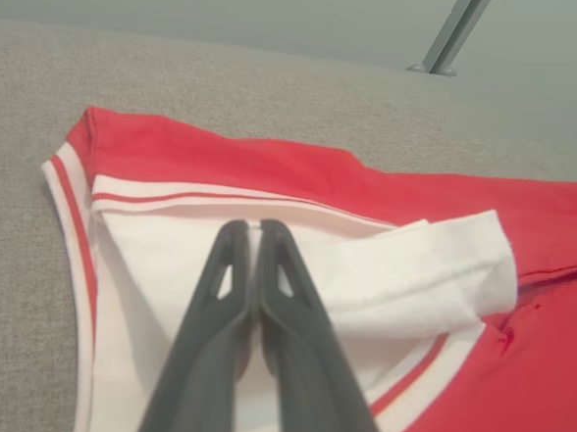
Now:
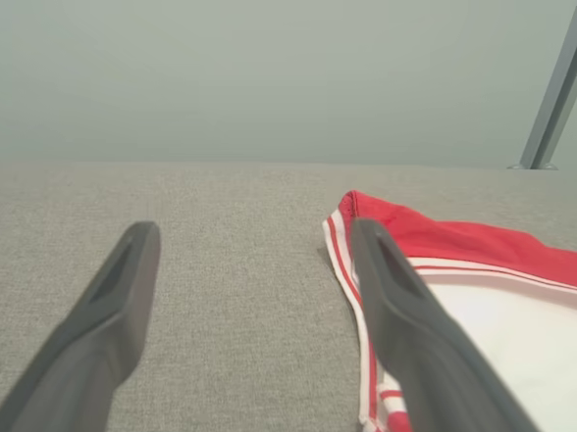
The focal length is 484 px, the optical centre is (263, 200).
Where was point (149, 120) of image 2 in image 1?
out of view
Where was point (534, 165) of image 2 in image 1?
[434, 67]
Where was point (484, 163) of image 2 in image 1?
[388, 57]
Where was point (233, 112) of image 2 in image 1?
out of view
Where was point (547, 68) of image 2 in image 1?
out of view
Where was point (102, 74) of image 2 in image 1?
out of view
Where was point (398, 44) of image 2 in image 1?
out of view
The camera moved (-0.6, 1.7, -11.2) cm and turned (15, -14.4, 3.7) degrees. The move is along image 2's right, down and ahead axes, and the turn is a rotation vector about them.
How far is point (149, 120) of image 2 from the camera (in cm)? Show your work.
In image 1: out of view, so can't triangulate
Depth ≈ 74.7 cm
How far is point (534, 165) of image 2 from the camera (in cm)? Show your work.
In image 1: (434, 67)
Lens distortion: small
With the camera's turn undone = (434, 67) rotated by (-15, 14.4, -3.7) degrees = (571, 173)
Shift in x = 571 - 534 = 37 px
Pixels from centre = 571 - 263 = 308 px
Depth = (focal length × move right - pixels from centre × move ahead) / shift = (484 × (-0.6) - 308 × (-11.2)) / 37 = (-290.4 - (-3449.6)) / 37 = 3159.2 / 37 = 85.4 cm
